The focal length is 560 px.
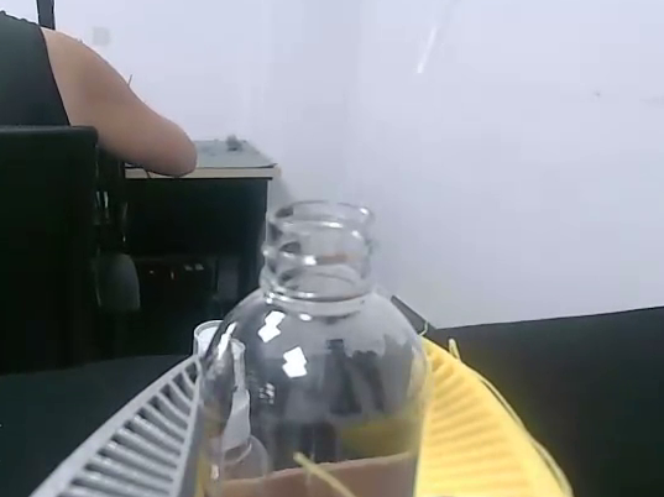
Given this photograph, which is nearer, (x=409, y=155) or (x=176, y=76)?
(x=409, y=155)

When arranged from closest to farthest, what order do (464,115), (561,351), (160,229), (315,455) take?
1. (315,455)
2. (561,351)
3. (464,115)
4. (160,229)

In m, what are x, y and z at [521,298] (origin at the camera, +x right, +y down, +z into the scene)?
(0.316, 0.084, 0.958)

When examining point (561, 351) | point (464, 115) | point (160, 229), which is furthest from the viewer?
point (160, 229)

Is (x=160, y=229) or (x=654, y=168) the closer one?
(x=654, y=168)

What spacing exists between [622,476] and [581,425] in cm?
5.4

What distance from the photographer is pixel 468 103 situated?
107.4 centimetres

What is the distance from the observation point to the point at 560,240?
0.869 m

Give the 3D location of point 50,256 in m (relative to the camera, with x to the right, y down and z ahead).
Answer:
(-0.327, 0.009, 0.640)

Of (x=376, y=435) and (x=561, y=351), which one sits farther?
(x=561, y=351)

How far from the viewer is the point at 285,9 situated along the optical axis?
1.789 m

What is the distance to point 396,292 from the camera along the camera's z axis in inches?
54.04

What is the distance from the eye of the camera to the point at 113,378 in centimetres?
41.4

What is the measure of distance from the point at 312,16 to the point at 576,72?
99.2 cm

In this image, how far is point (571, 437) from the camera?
1.339 ft

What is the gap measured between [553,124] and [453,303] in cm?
41.7

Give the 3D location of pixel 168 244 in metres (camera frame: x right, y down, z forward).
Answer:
(-0.459, -0.012, 1.562)

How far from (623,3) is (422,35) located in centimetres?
50.2

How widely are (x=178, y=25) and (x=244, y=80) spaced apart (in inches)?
10.64

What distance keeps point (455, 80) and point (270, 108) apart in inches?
36.38

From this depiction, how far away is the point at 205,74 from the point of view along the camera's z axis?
185.9cm

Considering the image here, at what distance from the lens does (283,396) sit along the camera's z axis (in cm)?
10.1

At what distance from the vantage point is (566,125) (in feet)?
2.796
